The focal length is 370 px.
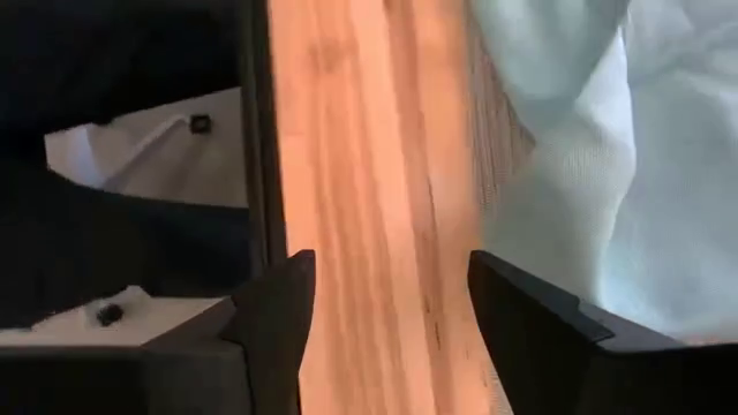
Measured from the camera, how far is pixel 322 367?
177 mm

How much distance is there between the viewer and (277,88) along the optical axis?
0.198 meters

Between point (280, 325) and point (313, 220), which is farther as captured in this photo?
point (313, 220)

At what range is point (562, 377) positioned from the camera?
66mm

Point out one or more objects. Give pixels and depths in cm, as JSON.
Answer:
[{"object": "napkin", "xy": [600, 173], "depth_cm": 13.4}]

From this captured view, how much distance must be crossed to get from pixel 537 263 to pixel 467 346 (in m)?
0.046

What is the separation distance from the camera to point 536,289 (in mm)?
79

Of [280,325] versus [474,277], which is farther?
[474,277]

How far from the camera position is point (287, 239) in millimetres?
188

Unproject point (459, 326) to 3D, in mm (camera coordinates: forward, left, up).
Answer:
(161, -39, -51)

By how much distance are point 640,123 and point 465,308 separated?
10.2 centimetres

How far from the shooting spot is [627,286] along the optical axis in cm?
14.3

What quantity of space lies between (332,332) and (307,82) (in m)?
0.126

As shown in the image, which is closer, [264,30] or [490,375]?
[490,375]

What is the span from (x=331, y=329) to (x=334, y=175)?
74 millimetres

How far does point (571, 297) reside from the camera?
0.249ft

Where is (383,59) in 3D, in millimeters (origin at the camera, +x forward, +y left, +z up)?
(182, -7, 73)

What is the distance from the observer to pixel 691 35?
0.144 meters
